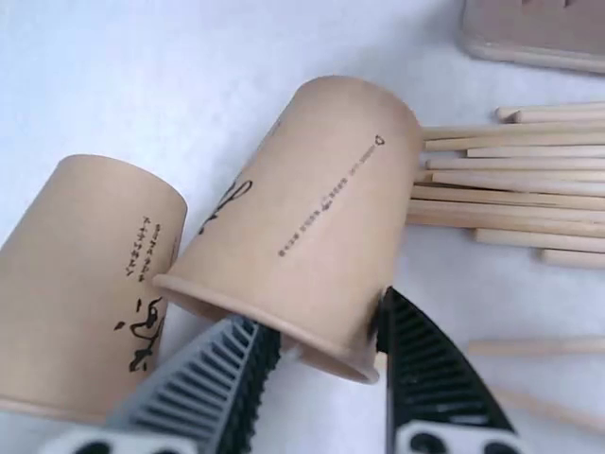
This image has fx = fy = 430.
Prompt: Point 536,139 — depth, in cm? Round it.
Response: Its depth is about 16 cm.

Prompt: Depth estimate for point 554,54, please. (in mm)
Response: That's 168 mm.

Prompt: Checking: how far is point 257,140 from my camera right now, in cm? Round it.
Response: It's 18 cm away.

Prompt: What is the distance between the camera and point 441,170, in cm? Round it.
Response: It's about 16 cm away.

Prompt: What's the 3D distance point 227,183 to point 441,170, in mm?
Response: It's about 86 mm.

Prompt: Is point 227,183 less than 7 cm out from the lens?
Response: no

